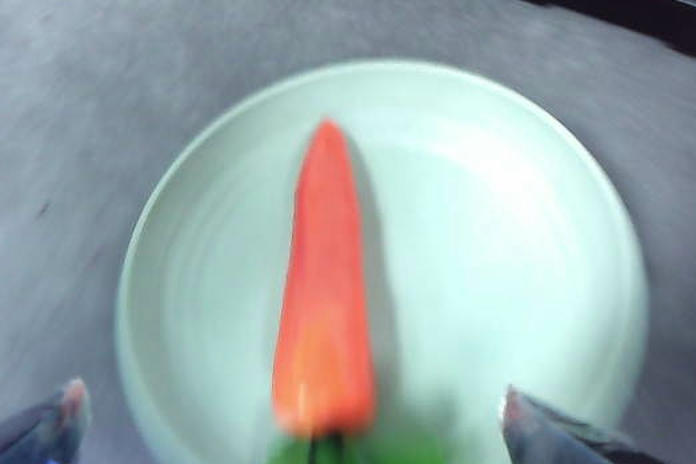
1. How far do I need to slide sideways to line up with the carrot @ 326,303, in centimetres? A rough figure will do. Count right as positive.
1
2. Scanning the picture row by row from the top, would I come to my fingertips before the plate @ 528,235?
no
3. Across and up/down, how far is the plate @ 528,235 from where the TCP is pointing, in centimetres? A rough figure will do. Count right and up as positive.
9, 0
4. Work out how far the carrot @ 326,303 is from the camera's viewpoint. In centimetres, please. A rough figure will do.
22
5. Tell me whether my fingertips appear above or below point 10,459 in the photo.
above
